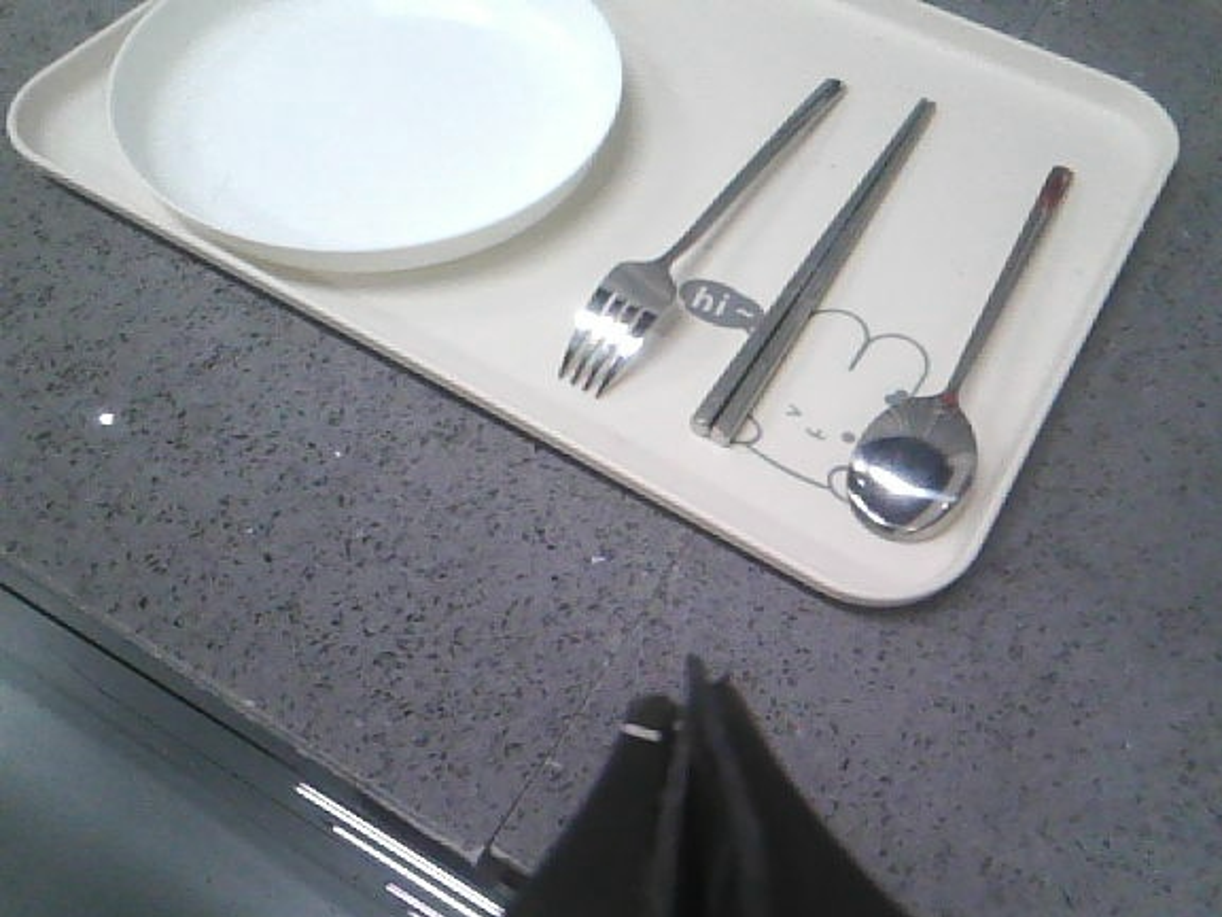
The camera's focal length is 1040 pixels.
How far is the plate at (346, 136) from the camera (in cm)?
36.3
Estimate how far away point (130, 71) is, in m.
0.39
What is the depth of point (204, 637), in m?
0.29
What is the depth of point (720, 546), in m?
0.32
